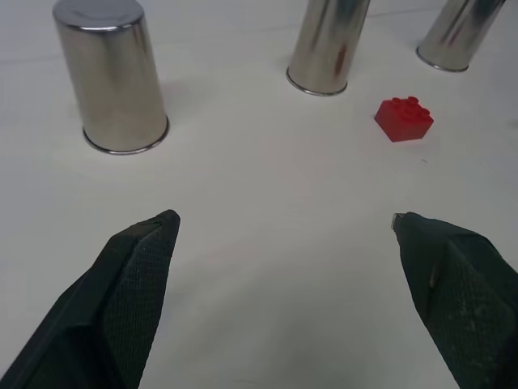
- To grasp the small red block near <405, 119>, what opening width is needed?
- about 4.3 cm
